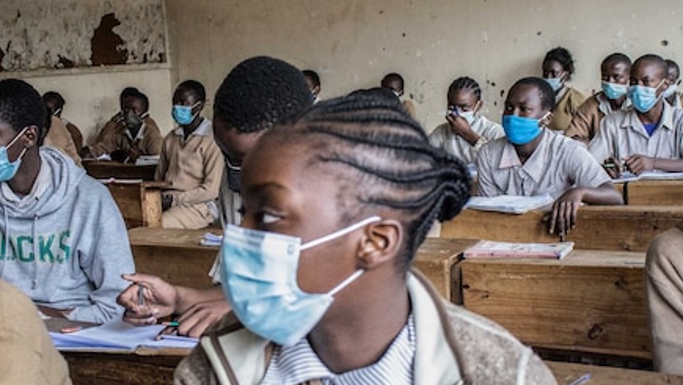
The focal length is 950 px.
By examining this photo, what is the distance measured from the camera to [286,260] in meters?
1.13

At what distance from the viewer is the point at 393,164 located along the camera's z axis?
1.14 meters

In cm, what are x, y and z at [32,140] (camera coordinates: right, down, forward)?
(-87, -15, 266)

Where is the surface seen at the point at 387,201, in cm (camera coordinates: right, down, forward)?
(5, 1, 113)

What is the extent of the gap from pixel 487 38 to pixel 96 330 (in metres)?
7.49

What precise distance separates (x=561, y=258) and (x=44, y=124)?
4.97 ft

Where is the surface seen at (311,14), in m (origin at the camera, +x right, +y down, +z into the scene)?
(-0.31, -1.83, 10.02)

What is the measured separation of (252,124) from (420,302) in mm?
1259

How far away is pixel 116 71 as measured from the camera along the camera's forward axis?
10.3m

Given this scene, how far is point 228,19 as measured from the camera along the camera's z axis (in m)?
10.5

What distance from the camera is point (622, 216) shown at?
3.29 meters

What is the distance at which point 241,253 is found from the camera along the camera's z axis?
1150 mm

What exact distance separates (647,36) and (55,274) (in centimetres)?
704

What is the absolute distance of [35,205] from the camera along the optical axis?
2.60m

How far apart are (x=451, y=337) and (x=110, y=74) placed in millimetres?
9638

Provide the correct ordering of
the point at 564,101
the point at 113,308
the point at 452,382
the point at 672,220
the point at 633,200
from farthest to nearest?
the point at 564,101 → the point at 633,200 → the point at 672,220 → the point at 113,308 → the point at 452,382

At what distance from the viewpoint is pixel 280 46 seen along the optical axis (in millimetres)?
10298

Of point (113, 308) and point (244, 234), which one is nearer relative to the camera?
point (244, 234)

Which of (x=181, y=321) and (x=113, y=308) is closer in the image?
(x=181, y=321)

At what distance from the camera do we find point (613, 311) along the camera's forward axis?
2551 millimetres

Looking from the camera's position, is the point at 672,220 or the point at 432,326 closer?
the point at 432,326

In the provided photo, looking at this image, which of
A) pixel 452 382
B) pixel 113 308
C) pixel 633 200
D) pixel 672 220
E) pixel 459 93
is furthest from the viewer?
pixel 459 93

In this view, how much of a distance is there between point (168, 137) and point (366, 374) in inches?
206
